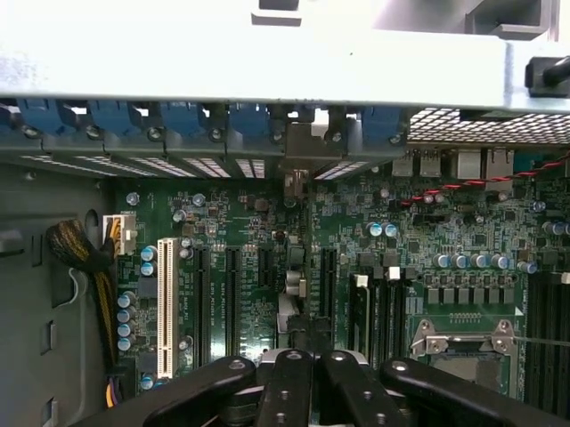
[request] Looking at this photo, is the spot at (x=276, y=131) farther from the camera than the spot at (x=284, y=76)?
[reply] yes
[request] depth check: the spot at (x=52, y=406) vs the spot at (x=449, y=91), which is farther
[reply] The spot at (x=52, y=406) is further.
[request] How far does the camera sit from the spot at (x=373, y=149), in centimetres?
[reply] I'd estimate 12.1 centimetres.
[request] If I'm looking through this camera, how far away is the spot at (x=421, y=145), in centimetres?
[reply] That's 20.0 centimetres.
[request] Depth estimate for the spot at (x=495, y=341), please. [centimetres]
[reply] About 23.4 centimetres from the camera.
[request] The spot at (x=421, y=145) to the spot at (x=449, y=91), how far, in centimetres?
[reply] It's about 12.8 centimetres.
